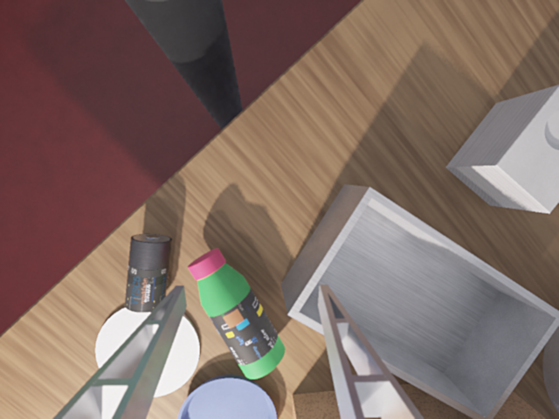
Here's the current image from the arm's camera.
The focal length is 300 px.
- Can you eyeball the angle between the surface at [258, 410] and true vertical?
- 90°.
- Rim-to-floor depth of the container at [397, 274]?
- 2.2 inches.
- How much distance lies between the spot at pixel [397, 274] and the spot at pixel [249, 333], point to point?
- 6.0 inches.
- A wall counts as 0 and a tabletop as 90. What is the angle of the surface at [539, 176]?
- 90°.
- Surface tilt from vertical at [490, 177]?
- 0°.
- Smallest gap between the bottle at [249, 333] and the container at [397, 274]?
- 0.9 inches.
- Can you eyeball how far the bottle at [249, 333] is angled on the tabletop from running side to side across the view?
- 61°.
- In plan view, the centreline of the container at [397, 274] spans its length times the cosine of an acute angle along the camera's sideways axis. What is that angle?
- 32°.
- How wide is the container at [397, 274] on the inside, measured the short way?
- 4.0 inches.
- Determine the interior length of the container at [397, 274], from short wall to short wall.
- 7.5 inches.
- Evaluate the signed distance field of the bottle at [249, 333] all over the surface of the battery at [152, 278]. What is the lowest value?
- 0.7 inches.
